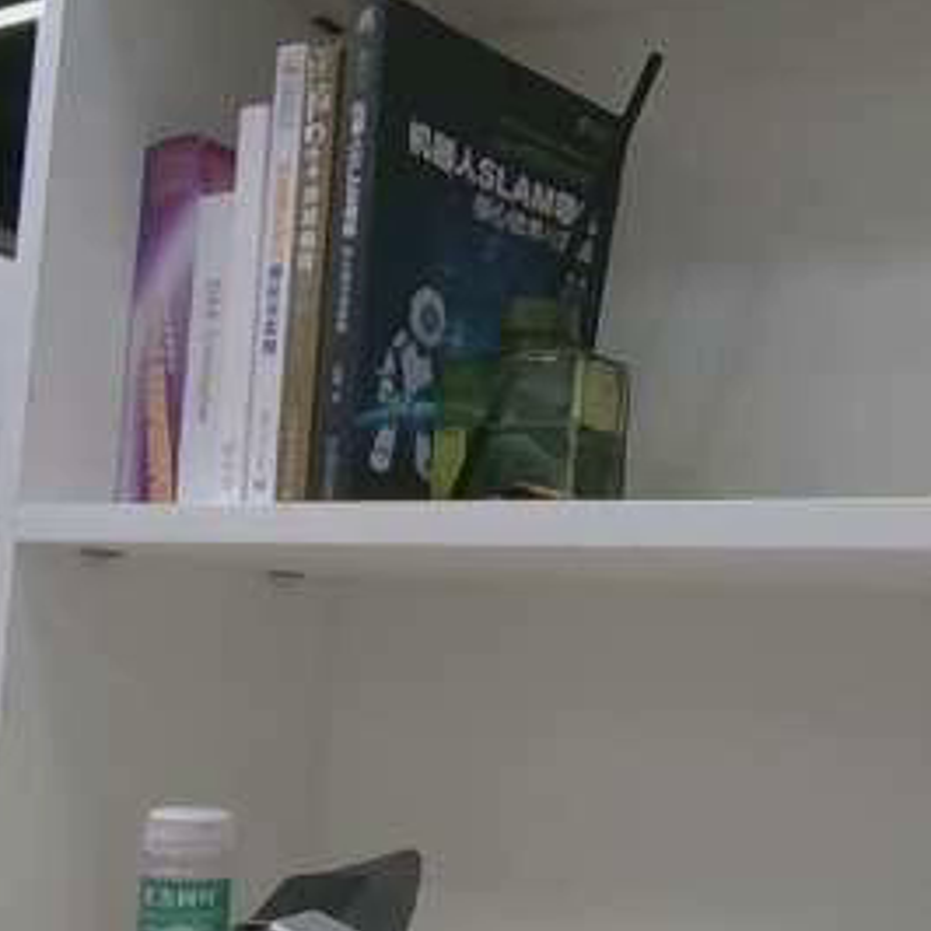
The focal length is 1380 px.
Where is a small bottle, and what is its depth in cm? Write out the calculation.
Location: (190, 838)
Endpoints: (140, 868), (227, 872)
Size in the image = sqrt((227 - 140)^2 + (872 - 868)^2) = 87 px
Physical size: about 3.9 cm
Depth = focal length * physical size / size in the image = 1380 * 3.9 / 87 = 61.9 cm
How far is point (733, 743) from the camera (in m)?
0.750
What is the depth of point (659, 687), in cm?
77.3
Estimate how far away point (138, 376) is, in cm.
72.7
